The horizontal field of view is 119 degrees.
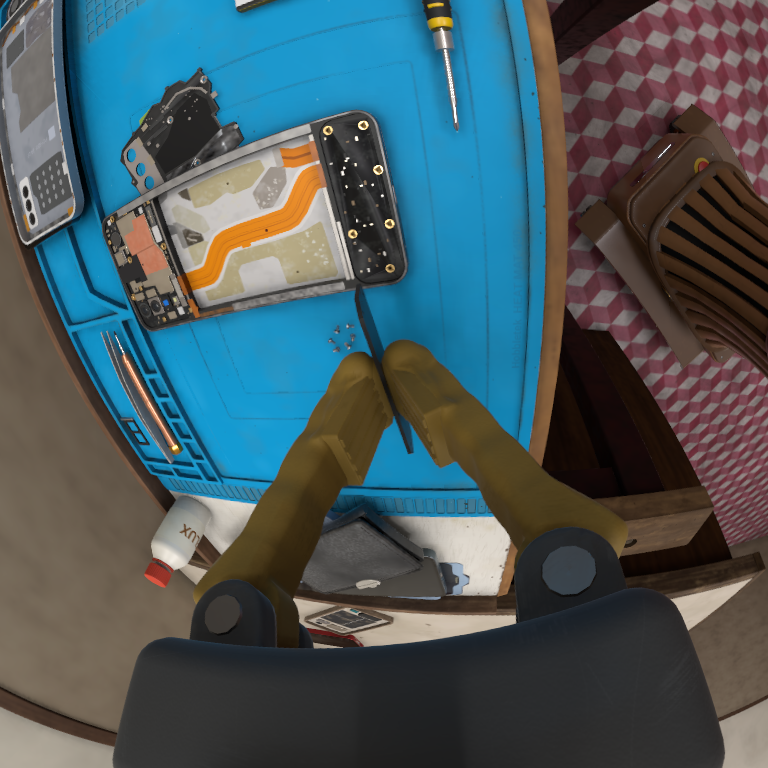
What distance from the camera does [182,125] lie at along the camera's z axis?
0.119 m

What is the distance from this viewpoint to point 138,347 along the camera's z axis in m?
0.199

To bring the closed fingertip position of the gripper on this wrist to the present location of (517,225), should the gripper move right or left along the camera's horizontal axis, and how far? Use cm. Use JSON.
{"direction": "right", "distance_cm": 5.1}

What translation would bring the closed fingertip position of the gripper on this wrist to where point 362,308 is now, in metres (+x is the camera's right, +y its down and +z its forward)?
(-0.008, -0.021, -0.023)

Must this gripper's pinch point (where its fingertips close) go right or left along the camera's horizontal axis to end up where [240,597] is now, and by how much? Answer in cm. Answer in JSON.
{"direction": "left", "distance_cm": 3.0}

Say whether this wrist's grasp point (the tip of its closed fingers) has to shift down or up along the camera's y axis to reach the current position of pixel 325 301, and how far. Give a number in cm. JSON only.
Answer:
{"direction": "up", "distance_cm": 3.5}

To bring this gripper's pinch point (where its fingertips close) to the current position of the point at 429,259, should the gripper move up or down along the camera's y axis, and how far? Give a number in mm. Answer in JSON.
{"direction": "up", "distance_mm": 49}

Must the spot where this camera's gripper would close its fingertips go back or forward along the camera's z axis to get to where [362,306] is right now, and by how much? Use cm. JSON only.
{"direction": "back", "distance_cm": 2.2}

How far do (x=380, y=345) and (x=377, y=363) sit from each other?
0.051ft

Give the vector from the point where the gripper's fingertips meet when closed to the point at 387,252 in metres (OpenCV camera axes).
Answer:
(0.000, -0.050, 0.006)

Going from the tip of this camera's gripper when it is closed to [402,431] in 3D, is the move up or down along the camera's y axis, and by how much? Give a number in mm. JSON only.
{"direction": "down", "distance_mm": 20}

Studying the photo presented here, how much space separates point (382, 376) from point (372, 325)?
0.018m

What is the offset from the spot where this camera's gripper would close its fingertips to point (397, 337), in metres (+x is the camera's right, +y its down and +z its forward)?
(0.005, -0.019, 0.033)

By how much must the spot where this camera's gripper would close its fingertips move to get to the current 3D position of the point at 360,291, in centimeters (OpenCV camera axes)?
(-0.9, -2.8, -1.7)

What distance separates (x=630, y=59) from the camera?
1.567 ft

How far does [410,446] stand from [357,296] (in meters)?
0.062

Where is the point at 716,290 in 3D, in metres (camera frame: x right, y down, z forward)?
(0.586, -0.165, 0.447)

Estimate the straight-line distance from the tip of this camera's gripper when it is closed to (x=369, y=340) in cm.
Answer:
2.5

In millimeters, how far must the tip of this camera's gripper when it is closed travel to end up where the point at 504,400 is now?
74

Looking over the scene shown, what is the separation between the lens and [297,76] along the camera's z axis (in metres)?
0.106
